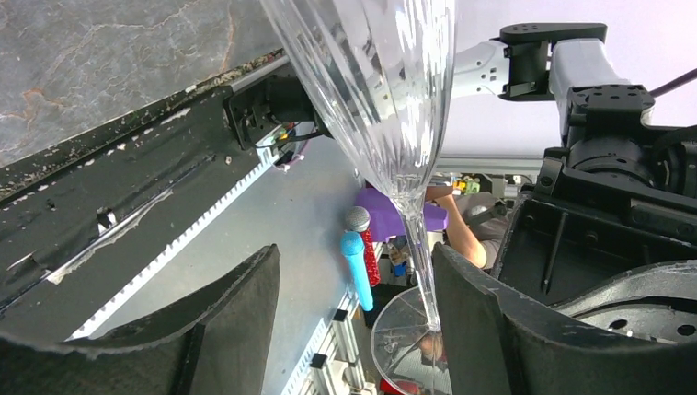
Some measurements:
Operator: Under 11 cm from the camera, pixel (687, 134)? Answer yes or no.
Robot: no
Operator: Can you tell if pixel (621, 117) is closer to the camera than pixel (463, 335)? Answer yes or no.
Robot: no
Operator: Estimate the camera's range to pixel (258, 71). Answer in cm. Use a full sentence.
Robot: The depth at pixel (258, 71) is 55.3 cm.
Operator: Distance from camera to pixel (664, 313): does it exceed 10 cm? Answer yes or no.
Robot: yes
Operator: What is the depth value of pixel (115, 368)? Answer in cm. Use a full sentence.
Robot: The camera's distance to pixel (115, 368) comes out to 4.9 cm.
